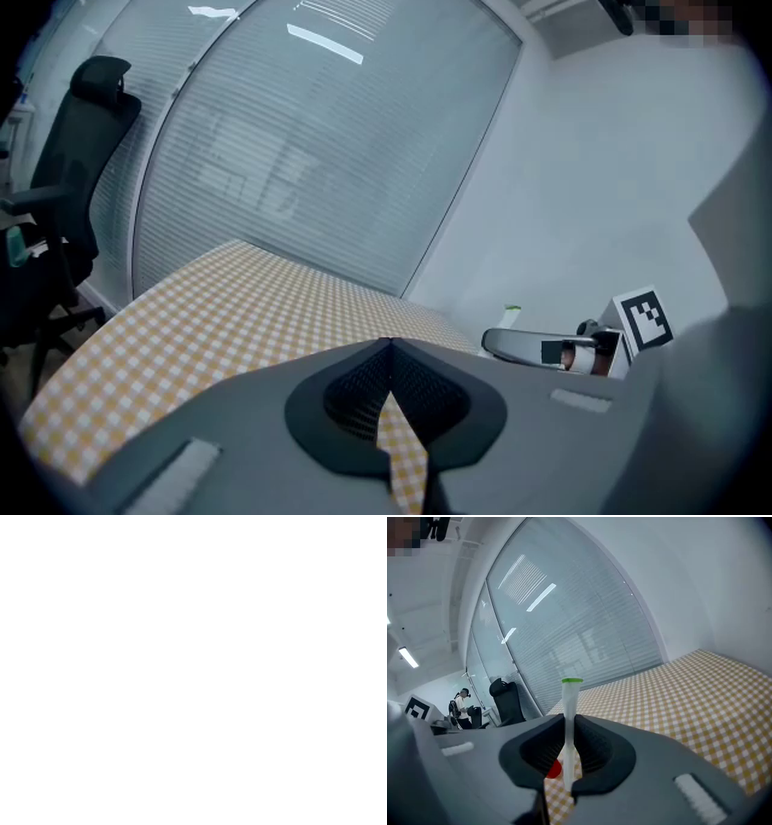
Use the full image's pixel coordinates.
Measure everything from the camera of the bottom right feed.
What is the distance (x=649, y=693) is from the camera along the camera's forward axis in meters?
0.307

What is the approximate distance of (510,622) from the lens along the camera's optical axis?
777mm

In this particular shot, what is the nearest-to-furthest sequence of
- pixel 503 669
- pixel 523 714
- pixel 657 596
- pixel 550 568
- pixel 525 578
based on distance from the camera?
pixel 657 596 < pixel 550 568 < pixel 525 578 < pixel 503 669 < pixel 523 714

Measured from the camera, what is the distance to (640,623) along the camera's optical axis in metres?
0.430

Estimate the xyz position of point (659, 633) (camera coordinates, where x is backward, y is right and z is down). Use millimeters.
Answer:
(-396, 362, -161)

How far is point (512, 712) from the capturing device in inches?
39.09

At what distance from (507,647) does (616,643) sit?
3.279 ft

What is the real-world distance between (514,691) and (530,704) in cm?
21.4

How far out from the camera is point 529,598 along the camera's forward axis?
0.617 m

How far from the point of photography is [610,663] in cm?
55.7

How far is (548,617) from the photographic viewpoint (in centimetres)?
61.3

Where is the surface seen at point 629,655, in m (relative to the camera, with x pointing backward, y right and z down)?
(-0.503, 0.254, -0.075)

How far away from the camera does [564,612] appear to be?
1.834 ft

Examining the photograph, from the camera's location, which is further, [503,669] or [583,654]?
[503,669]

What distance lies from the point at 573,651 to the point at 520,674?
2.100 feet

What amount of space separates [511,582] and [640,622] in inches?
41.69

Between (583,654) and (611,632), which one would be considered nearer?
(611,632)
